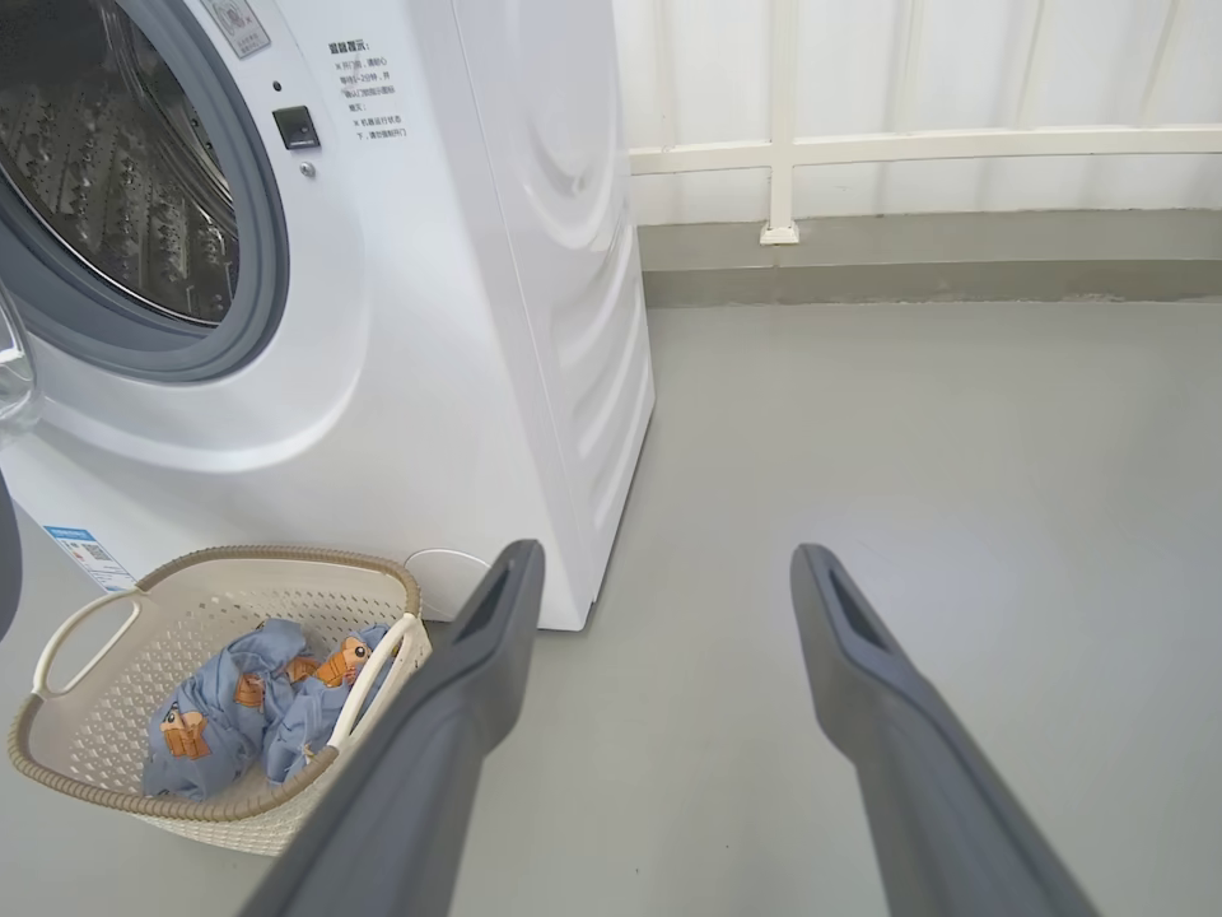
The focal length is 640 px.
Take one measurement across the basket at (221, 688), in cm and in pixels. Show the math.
Physical size ~ 23.8 cm
Endpoints: (172, 830), (271, 548)
Size in pixels = sqrt((271 - 172)**2 + (830 - 548)**2) = 299 px
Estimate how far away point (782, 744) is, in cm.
50.8
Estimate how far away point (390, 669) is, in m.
0.449
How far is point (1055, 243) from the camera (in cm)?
105.1
